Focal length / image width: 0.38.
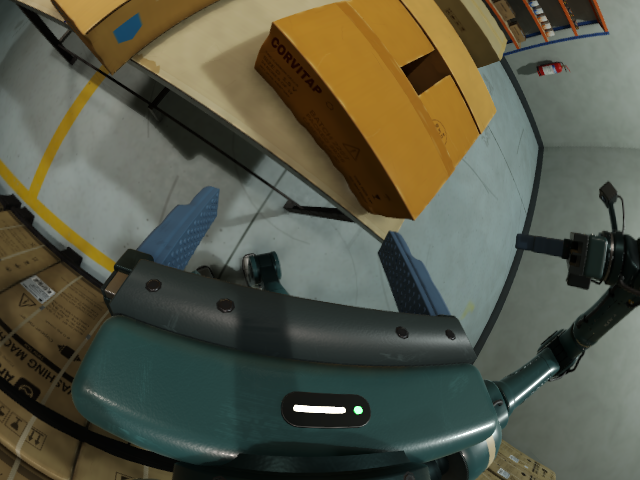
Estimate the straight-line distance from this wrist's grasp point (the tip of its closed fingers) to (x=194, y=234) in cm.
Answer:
6.8

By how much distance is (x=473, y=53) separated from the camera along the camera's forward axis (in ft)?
2.109

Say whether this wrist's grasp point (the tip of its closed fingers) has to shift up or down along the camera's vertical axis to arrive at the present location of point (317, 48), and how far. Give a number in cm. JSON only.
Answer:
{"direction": "up", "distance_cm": 28.7}

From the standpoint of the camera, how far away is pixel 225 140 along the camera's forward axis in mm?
1106

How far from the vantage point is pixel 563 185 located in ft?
7.578

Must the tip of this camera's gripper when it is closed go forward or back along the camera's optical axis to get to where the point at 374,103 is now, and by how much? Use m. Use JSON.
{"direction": "forward", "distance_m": 0.197}

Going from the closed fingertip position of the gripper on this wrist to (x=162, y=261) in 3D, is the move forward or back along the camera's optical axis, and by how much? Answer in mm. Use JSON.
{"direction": "back", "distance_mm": 76}

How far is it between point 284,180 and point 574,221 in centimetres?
378.2

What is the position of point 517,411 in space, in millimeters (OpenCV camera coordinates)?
(2250, 1954, 1598)

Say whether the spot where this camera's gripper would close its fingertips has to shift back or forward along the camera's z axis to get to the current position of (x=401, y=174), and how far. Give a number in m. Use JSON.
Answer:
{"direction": "forward", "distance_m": 0.238}

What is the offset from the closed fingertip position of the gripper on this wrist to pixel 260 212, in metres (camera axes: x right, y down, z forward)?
(-0.302, -0.133, 1.091)

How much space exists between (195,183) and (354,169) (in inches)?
37.17

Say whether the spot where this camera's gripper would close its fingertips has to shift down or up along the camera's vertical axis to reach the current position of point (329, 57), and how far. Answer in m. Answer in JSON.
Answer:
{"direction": "up", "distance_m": 0.275}

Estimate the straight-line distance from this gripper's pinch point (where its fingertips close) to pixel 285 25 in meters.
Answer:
0.343

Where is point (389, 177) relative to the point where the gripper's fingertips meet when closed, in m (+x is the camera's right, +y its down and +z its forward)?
(0.125, -0.092, 0.230)

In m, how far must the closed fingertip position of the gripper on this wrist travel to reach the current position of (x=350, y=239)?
1.353

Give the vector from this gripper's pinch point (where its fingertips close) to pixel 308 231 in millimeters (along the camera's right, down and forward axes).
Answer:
(-55, -37, 1217)

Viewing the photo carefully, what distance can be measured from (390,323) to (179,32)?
61.4 cm

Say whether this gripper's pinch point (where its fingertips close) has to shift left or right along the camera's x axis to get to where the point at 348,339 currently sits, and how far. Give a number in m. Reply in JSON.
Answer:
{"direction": "right", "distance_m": 0.018}

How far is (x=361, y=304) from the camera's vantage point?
1.607 meters
